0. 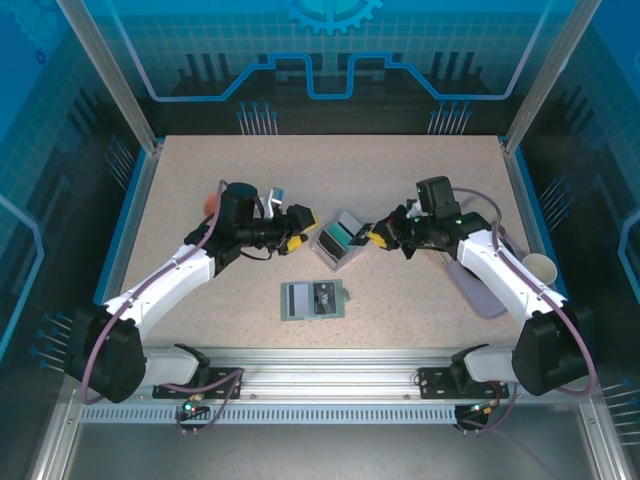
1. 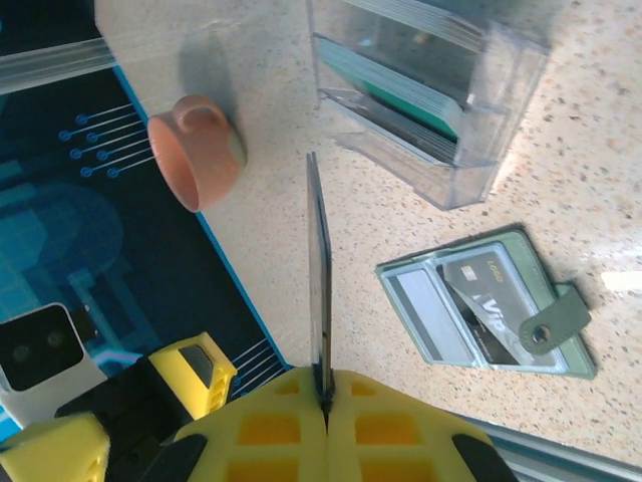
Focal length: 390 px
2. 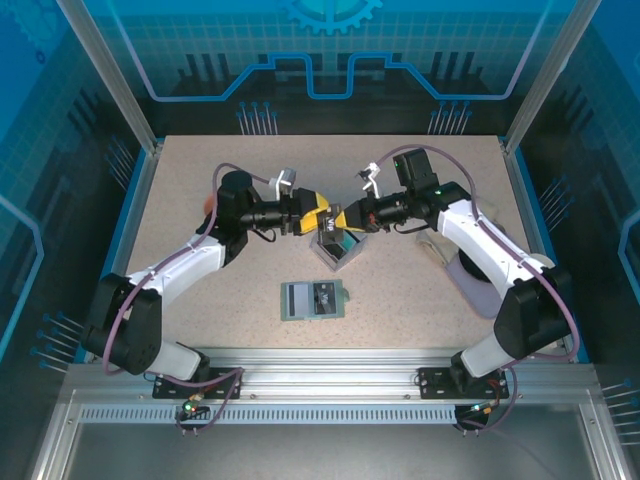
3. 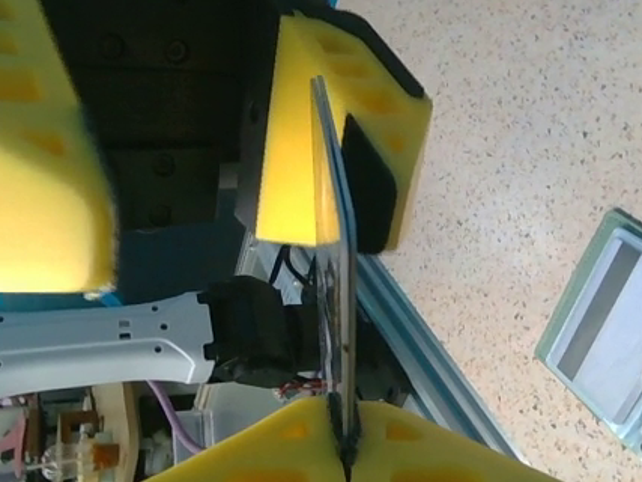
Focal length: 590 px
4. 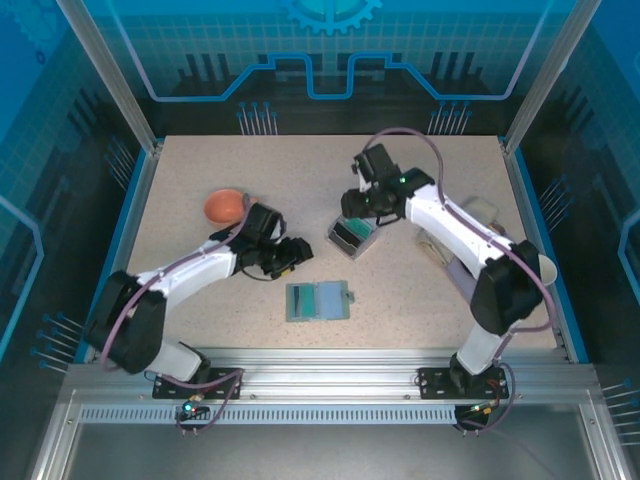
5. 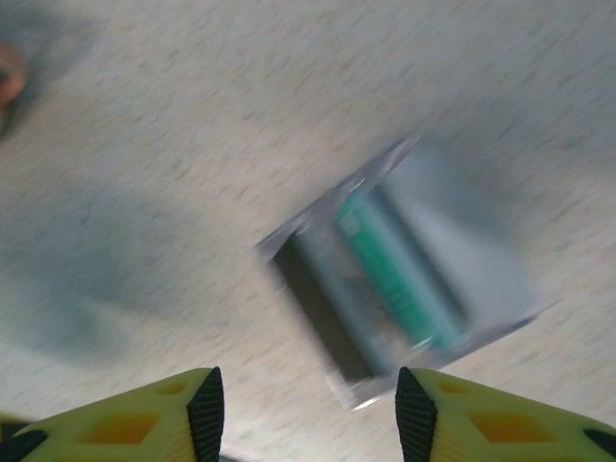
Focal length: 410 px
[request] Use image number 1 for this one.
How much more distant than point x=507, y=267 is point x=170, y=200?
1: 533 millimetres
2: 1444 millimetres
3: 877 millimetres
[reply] 1
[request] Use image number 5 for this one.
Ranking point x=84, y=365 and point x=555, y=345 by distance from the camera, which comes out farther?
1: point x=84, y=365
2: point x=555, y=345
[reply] 1
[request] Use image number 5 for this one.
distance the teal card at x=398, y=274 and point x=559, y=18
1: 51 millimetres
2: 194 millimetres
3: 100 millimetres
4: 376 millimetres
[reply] 2
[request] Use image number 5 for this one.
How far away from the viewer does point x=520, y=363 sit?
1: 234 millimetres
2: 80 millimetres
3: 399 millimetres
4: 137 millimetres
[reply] 1
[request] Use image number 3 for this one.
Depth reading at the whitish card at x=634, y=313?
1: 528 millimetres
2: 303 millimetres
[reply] 2
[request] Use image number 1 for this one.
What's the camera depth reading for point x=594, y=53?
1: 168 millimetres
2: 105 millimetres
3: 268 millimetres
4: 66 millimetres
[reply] 1
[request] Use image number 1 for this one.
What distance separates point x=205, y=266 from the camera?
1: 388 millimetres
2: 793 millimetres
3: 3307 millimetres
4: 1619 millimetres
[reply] 2
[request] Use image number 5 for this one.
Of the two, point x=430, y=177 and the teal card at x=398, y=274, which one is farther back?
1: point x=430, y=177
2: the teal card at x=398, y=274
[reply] 1
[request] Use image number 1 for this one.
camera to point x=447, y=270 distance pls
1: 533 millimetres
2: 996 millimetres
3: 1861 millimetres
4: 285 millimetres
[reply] 4
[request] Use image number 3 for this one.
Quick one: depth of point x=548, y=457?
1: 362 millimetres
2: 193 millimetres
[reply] 1
